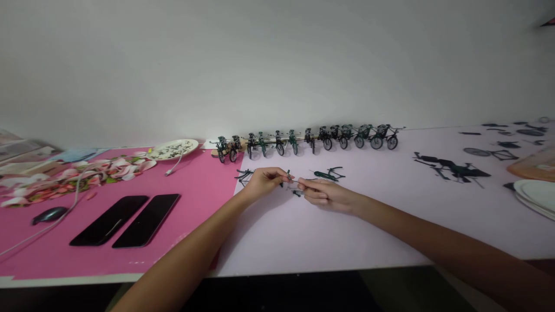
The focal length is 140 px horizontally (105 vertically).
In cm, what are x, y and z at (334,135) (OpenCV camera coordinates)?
(27.0, -13.3, 63.7)

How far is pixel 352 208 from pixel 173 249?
1.148ft

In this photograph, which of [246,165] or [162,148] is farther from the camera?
[162,148]

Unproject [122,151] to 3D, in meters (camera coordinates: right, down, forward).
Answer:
(-0.822, -0.038, 0.727)

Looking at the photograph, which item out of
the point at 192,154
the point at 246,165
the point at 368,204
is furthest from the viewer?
the point at 192,154

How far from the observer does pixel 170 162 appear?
0.59 m

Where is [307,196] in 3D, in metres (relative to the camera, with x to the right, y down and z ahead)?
(0.069, 0.120, 0.311)

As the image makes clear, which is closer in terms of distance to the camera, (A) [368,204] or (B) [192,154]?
(A) [368,204]

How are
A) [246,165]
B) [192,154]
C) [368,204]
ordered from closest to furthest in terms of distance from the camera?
[368,204], [246,165], [192,154]

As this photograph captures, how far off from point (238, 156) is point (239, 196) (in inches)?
12.25

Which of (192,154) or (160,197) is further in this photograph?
(192,154)

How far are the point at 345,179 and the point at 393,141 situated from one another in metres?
0.33

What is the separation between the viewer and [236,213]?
0.931 ft

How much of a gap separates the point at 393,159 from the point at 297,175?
37.7cm

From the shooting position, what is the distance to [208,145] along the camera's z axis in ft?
2.24

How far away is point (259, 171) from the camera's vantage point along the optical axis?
322 mm

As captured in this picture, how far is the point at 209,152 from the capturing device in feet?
2.09

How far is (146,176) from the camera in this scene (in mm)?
522

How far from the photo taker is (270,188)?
318mm

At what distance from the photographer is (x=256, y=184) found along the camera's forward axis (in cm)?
31.3

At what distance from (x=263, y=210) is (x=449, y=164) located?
26.02 inches

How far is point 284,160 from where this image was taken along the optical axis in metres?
0.54

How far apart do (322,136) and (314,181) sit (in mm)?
376
